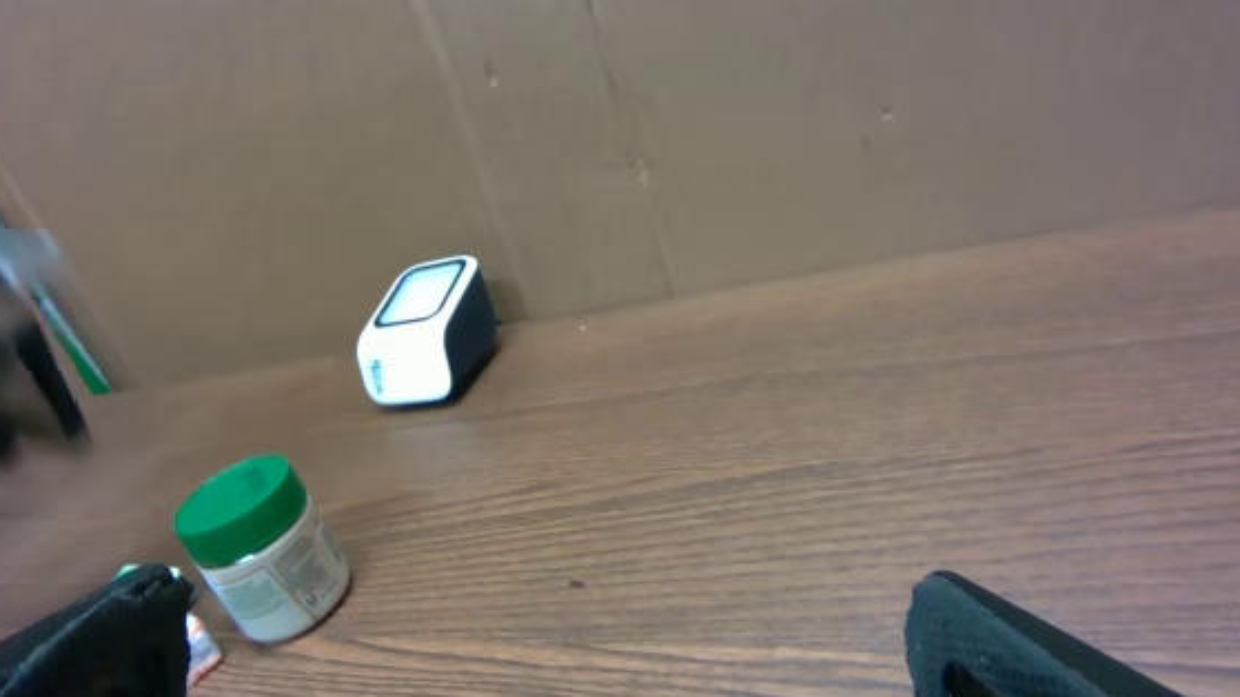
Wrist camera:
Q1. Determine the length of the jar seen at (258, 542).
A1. 10.0 cm

